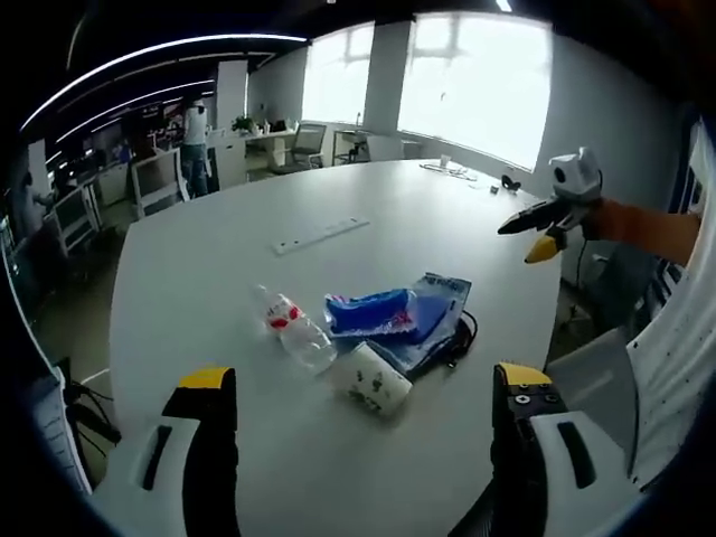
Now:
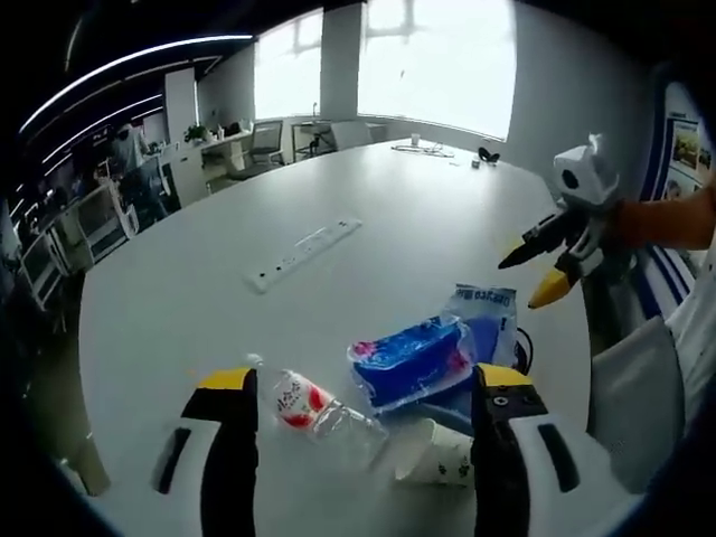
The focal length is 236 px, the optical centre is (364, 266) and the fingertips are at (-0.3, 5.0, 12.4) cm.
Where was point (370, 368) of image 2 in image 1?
[336, 306]
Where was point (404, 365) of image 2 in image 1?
[361, 309]
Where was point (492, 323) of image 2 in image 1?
[443, 303]
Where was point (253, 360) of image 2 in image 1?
[259, 289]
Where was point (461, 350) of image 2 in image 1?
[409, 312]
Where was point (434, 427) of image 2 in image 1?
[362, 343]
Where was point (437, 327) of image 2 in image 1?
[394, 292]
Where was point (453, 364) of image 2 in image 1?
[398, 319]
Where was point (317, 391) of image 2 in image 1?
[296, 309]
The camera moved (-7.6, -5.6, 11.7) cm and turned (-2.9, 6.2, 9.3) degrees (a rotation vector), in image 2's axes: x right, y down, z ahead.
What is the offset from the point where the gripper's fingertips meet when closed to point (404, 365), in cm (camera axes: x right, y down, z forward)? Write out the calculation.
In image 1: (361, 309)
Lens distortion: too large to triangulate
Depth ≈ 23.3 cm
Right of the camera ≈ 4.2 cm
Down from the camera ≈ 10.5 cm
From the fingertips = (right, down, depth) − fingertips = (4.2, 10.5, 23.3) − (-0.3, 5.0, 12.4) = (4.5, 5.5, 10.9) cm
Between the fingers? no
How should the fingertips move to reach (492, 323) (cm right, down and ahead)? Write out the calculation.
In image 1: (443, 303)
Lens distortion: too large to triangulate
Depth ≈ 28.7 cm
Right of the camera ≈ 17.8 cm
Down from the camera ≈ 8.0 cm
From the fingertips = (right, down, depth) − fingertips = (17.8, 8.0, 28.7) − (-0.3, 5.0, 12.4) = (18.1, 3.0, 16.3) cm
Between the fingers? no
